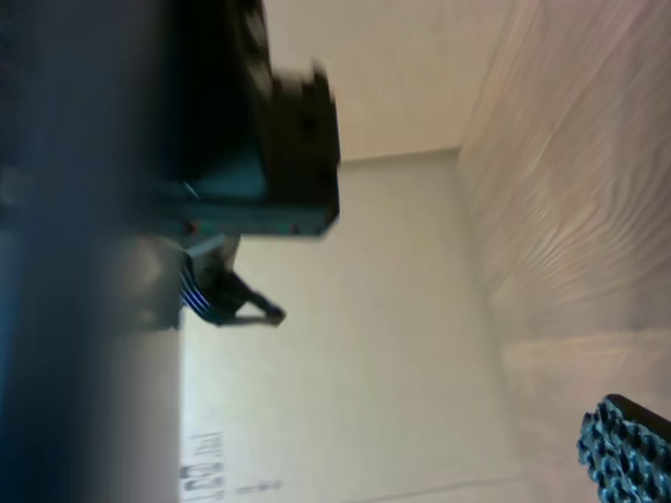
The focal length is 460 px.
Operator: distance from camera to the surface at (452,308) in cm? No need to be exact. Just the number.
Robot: 86
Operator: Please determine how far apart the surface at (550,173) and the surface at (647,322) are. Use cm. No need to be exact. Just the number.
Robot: 19
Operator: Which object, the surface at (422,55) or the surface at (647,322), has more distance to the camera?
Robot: surface at (422,55)
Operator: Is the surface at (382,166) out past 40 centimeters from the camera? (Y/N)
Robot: Y
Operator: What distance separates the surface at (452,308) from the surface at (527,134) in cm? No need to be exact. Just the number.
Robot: 43
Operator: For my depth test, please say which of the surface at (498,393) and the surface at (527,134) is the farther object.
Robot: surface at (498,393)
